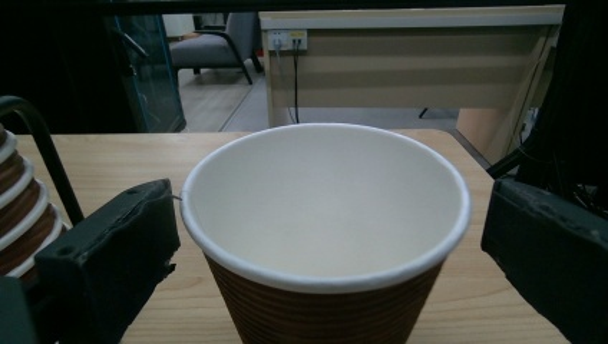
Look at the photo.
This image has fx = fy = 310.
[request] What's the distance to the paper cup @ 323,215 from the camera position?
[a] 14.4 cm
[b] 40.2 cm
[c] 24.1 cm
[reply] a
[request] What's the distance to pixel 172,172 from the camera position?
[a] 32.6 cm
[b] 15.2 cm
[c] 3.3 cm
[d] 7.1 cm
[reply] a
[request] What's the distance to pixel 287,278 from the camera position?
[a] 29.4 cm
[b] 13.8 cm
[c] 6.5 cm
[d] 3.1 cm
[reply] c
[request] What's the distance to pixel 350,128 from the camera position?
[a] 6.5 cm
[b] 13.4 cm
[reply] b
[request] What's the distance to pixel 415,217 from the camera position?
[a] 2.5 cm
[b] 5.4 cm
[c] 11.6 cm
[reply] c
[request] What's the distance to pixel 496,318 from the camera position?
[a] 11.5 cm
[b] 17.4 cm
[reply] b
